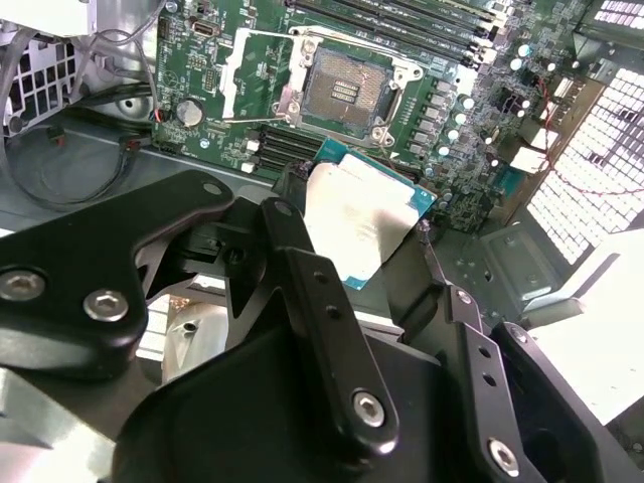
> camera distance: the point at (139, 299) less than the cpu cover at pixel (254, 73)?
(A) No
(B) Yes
(B) Yes
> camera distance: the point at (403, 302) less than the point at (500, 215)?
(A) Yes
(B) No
(A) Yes
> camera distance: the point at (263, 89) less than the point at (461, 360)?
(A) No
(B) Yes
(A) No
